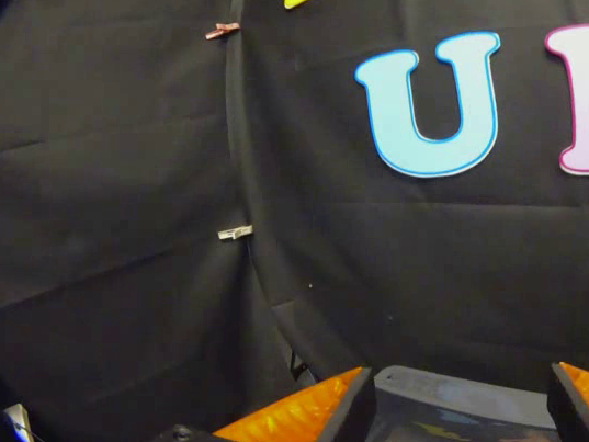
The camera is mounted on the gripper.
Question: Which is closer: the point at (530, 25), the point at (273, 56)?
Answer: The point at (530, 25) sits closer.

Question: What's the distance from my viewpoint to the point at (506, 292)?
Answer: Its depth is about 63 centimetres.

Question: Determine whether the point at (241, 250) or the point at (419, 98) is closer to the camera.
Answer: Closer: the point at (419, 98)

Question: Depth of the point at (267, 77) from the viewer?
Answer: Around 99 centimetres.

Question: Estimate depth: the point at (228, 337).
Answer: Roughly 113 centimetres from the viewpoint.

Question: For the log: distance between the point at (267, 77) and the point at (228, 337)?
Answer: I get 90 centimetres.

